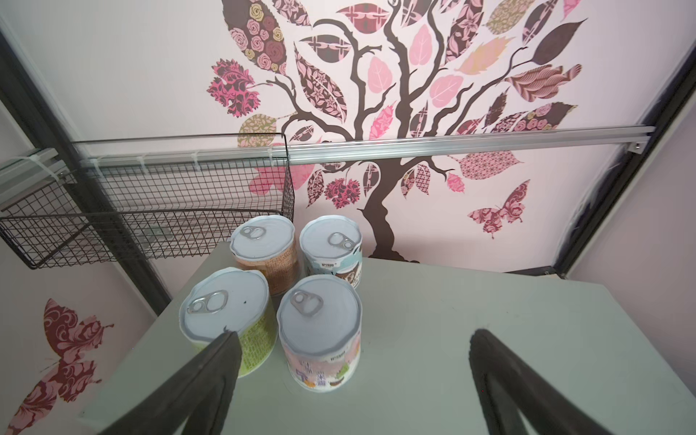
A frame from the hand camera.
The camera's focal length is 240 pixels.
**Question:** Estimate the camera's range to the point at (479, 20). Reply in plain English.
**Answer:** The point at (479, 20) appears at a camera distance of 417 mm.

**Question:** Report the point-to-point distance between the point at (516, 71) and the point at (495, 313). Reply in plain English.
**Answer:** From the point at (516, 71) to the point at (495, 313) it is 441 mm.

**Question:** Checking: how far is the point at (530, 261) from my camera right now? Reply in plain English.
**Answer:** Along the camera's viewing axis, the point at (530, 261) is 811 mm out.

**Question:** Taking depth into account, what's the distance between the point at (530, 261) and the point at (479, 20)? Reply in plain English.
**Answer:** The point at (530, 261) and the point at (479, 20) are 719 mm apart.

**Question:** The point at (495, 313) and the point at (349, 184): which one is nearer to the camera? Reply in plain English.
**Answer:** In this photo, of the point at (495, 313) and the point at (349, 184), the one closer to the camera is the point at (495, 313).

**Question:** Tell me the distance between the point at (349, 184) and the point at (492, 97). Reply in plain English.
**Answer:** The distance separating the point at (349, 184) and the point at (492, 97) is roughly 343 mm.

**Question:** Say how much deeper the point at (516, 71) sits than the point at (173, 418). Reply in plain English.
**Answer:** The camera's distance to the point at (516, 71) is greater than its distance to the point at (173, 418) by 414 mm.

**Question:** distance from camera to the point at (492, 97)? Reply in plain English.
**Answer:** Measured from the camera, the point at (492, 97) is 499 mm away.

